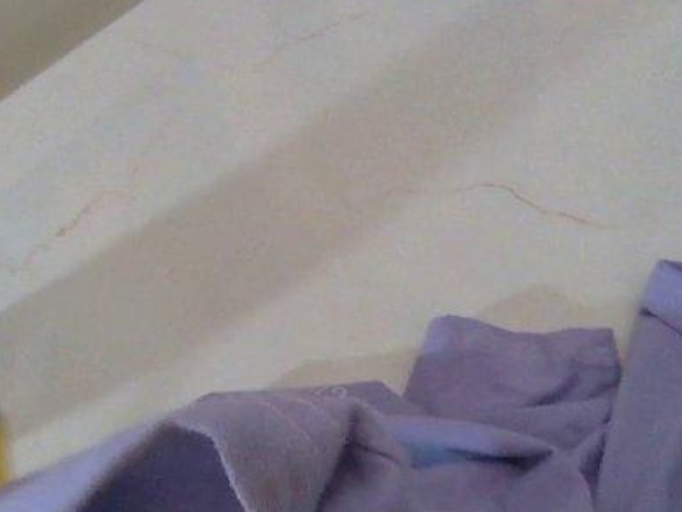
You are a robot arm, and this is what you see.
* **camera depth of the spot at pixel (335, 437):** 12 centimeters.
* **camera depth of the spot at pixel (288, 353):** 38 centimeters.
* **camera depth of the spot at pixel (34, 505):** 9 centimeters.
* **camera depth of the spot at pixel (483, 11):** 53 centimeters.
